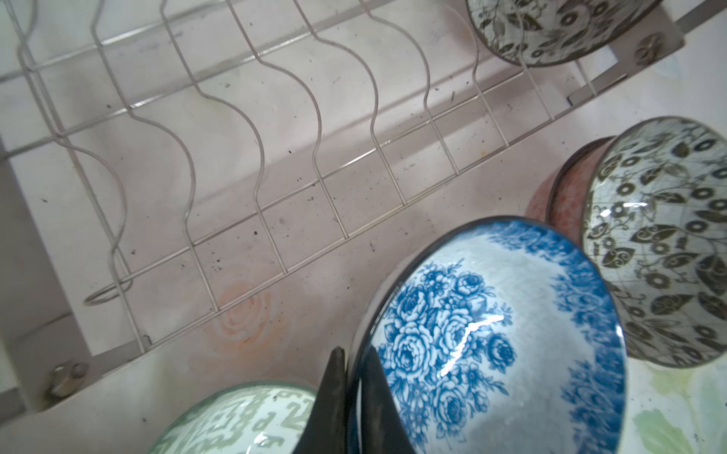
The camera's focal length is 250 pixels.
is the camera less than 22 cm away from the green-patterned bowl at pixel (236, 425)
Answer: Yes.
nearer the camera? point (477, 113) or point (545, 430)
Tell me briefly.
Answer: point (545, 430)
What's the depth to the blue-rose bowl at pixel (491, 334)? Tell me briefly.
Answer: Maybe 13.6 cm.
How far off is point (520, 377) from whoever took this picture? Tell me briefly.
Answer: Roughly 12.7 cm.
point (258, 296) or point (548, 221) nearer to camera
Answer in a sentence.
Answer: The closer one is point (548, 221).
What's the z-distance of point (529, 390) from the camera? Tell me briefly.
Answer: Around 12.3 cm.
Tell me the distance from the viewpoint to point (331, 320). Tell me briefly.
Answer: 17.6 cm or so.
